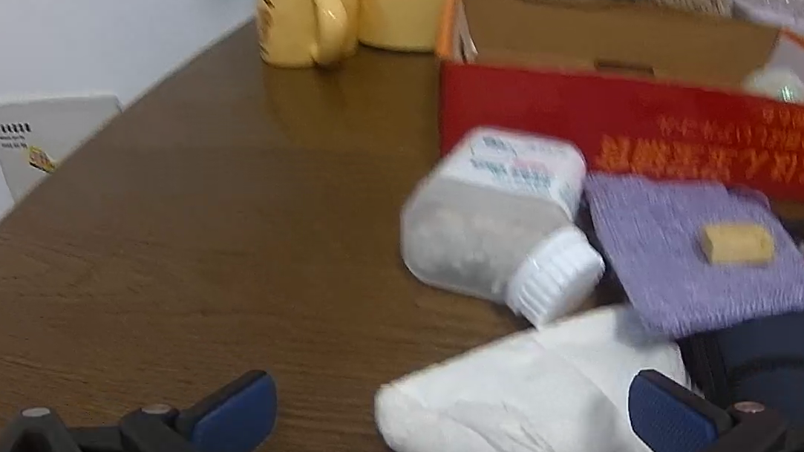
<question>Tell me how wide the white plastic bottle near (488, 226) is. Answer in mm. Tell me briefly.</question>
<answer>The white plastic bottle near (488, 226) is roughly 76 mm across.</answer>
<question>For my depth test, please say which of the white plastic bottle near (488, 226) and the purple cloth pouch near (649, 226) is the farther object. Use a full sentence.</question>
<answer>For the white plastic bottle near (488, 226) versus the purple cloth pouch near (649, 226), the deeper object is the purple cloth pouch.</answer>
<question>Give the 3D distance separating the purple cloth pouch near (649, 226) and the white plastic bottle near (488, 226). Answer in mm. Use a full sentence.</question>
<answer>The straight-line distance between the purple cloth pouch near (649, 226) and the white plastic bottle near (488, 226) is 91 mm.</answer>
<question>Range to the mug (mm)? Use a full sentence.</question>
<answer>The image puts the mug at a depth of 435 mm.</answer>
